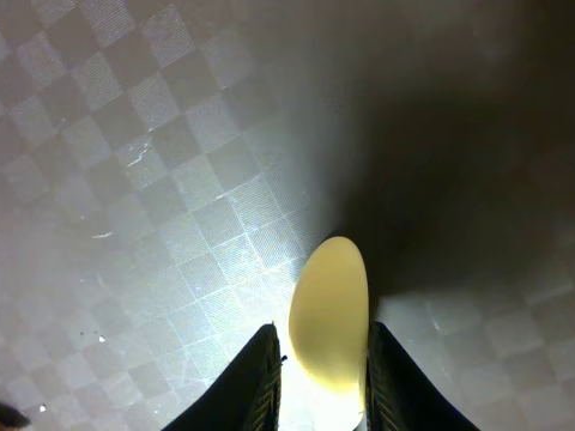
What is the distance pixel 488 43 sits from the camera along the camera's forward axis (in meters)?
0.088

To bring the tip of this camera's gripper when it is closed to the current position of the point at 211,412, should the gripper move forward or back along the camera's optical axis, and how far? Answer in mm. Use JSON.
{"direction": "back", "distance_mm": 32}

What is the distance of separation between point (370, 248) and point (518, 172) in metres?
0.042

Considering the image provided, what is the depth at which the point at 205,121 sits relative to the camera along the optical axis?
108 mm

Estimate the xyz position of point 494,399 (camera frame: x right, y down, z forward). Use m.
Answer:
(0.060, 0.054, 0.108)

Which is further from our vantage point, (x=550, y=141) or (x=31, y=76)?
(x=31, y=76)

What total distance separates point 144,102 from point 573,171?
0.374ft

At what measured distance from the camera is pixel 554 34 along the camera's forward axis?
8.5 centimetres

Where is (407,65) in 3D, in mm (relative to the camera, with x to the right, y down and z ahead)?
(30, -37, 93)

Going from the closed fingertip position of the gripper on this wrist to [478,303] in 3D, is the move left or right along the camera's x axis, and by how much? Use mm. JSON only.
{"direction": "right", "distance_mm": 46}

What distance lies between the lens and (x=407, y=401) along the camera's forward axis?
0.204ft

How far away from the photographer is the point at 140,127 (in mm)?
113

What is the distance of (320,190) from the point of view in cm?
10.6

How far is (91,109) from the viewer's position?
0.115 metres

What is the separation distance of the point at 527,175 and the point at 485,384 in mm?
61

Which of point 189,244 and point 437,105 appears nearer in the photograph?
point 437,105

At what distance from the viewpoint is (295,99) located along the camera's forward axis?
0.333ft

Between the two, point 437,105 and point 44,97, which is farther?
point 44,97

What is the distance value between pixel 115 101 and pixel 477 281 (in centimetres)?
11.2

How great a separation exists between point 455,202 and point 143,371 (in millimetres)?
113

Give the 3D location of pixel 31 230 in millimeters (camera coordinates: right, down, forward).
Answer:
(-81, 5, 129)

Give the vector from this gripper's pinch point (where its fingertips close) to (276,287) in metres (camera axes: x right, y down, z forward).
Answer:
(-0.010, -0.013, 0.021)

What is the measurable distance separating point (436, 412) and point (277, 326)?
6.4 centimetres

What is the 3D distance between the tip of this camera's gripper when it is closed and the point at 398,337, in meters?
0.030

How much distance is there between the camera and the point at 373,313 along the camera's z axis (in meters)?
0.111
